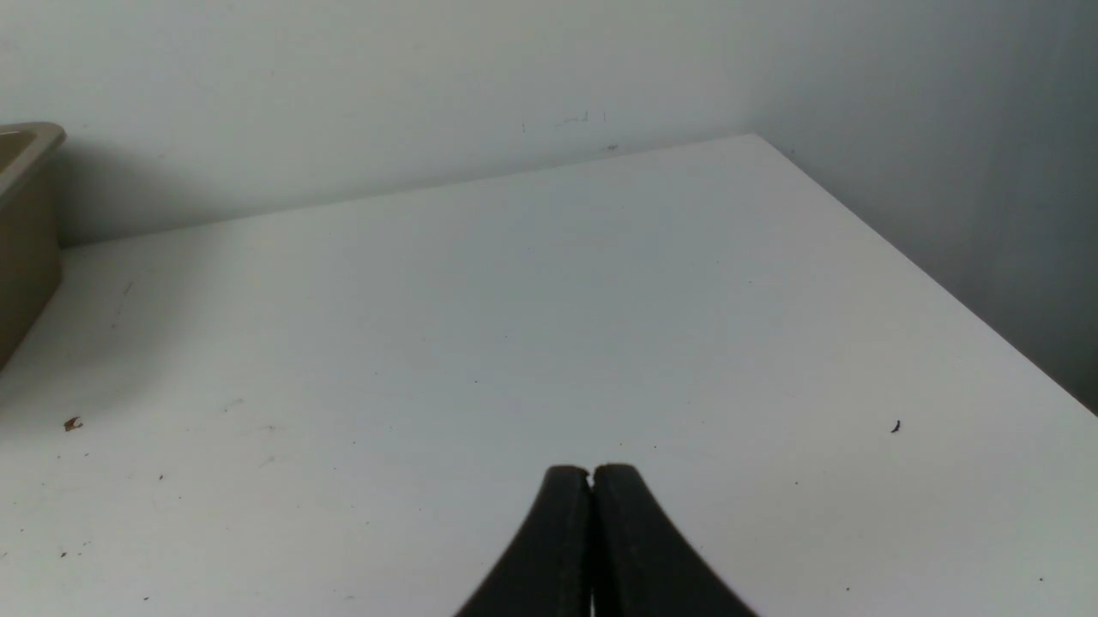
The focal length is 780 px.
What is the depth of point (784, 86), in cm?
59.7
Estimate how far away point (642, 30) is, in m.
0.551
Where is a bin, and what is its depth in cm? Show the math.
Location: (21, 231)
Opposite edges: (33, 122), (33, 324)
Size in pixels = 324 − 122 = 202 px
Real size ≈ 12.0 cm
Depth = focal length × real size ÷ size in pixels = 780 × 12.0 ÷ 202 = 46.3 cm
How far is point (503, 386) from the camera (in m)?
0.378
